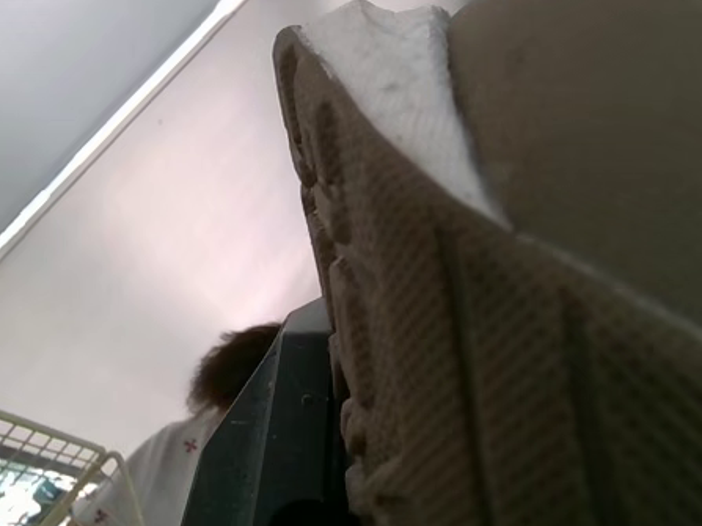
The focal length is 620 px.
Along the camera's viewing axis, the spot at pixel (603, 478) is 5.9 cm out.
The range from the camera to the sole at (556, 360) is 6.0 cm.
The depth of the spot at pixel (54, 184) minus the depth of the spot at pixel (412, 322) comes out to 101.5 cm.
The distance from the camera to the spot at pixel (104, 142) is 112.1 cm.
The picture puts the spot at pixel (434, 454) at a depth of 6.6 cm.
